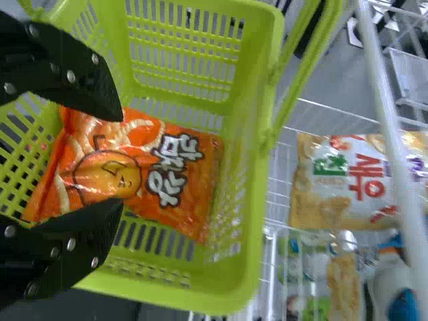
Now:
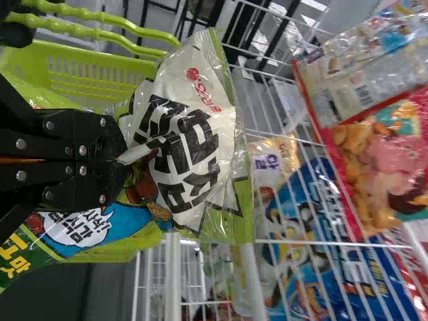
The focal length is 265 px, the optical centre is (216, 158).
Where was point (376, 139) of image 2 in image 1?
out of view
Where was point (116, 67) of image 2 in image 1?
[209, 12]
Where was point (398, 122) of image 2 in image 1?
out of view
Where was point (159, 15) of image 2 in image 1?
out of view
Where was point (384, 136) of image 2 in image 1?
out of view
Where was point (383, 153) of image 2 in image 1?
out of view
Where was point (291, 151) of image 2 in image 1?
out of view
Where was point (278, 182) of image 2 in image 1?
[423, 204]
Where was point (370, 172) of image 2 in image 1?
out of view
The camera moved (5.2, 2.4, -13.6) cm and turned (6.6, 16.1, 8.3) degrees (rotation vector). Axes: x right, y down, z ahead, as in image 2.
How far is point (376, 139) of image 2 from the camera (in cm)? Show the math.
In image 1: out of view, so can't triangulate
Depth by eye ≈ 33.8 cm
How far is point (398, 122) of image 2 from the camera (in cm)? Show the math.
In image 1: out of view, so can't triangulate
Depth by eye ≈ 32.8 cm
